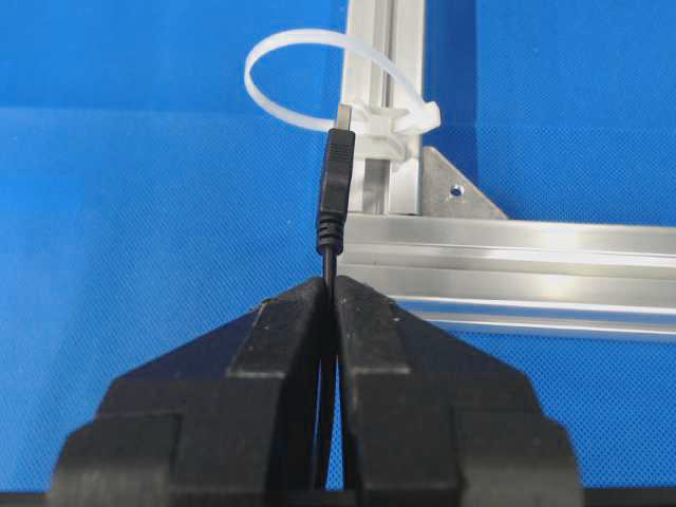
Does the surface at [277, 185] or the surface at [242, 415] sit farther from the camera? surface at [277, 185]
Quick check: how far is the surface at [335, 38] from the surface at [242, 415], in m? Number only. 0.142
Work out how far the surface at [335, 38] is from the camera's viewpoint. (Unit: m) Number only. 0.191
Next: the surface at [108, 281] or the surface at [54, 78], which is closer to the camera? surface at [108, 281]
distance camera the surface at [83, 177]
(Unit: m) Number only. 0.269
